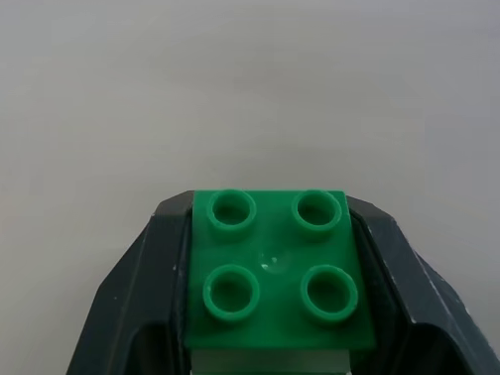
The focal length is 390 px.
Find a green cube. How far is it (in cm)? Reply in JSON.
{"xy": [279, 317], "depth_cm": 6.7}
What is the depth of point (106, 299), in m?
0.061
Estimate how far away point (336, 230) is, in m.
0.076
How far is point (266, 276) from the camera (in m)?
0.071
